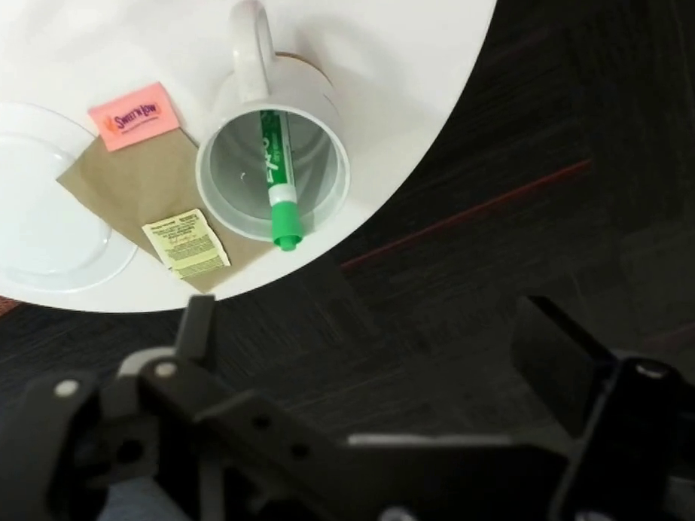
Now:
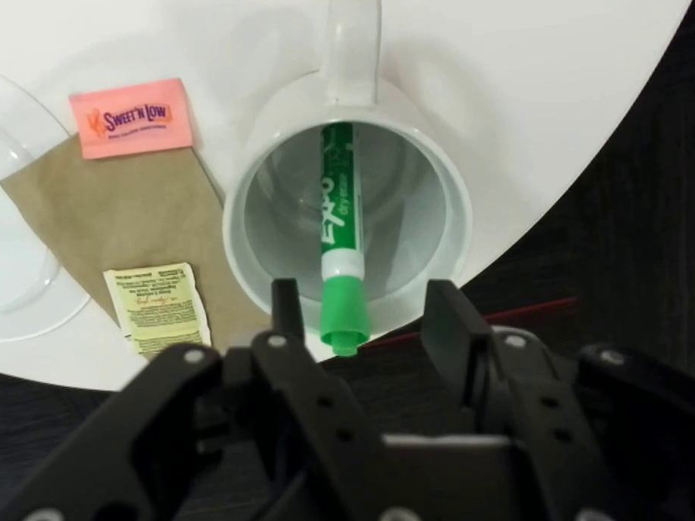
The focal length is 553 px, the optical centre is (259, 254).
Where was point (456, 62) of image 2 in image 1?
[349, 28]
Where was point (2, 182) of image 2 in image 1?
[58, 179]
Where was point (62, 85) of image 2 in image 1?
[82, 104]
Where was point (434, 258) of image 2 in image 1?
[337, 178]
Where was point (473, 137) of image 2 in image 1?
[377, 77]
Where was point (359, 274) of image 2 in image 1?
[292, 198]
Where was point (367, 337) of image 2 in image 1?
[302, 237]
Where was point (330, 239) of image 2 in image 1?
[271, 179]
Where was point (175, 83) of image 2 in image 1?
[157, 85]
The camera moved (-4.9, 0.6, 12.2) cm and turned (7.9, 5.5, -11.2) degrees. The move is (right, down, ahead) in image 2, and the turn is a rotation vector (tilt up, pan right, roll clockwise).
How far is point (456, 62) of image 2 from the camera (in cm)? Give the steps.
Same point in image 1: (349, 28)
Lens distortion: small
Without the rotation = (349, 28) rotated by (-7.9, -5.5, 11.2) degrees = (325, 130)
Parallax in x = 325 - 456 = -131 px
Pixels from centre = 325 - 259 = 66 px
Depth = (focal length * move right - pixels from centre * move ahead) / parallax = (553 * (-4.9) - 66 * 12.2) / (-131) = (-2709.7 - 805.2) / (-131) = -3514.9 / (-131) = 26.8 cm
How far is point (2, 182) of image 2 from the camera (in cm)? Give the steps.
Same point in image 1: (58, 179)
Lens distortion: small
Without the rotation = (58, 179) rotated by (-7.9, -5.5, 11.2) degrees = (11, 210)
Parallax in y = 210 - 182 = 28 px
Pixels from centre = 210 - 254 = -44 px
Depth = (focal length * move down - pixels from centre * move ahead) / parallax = (553 * 0.6 - (-44) * 12.2) / 28 = (331.8 - (-536.8)) / 28 = 868.6 / 28 = 31.0 cm
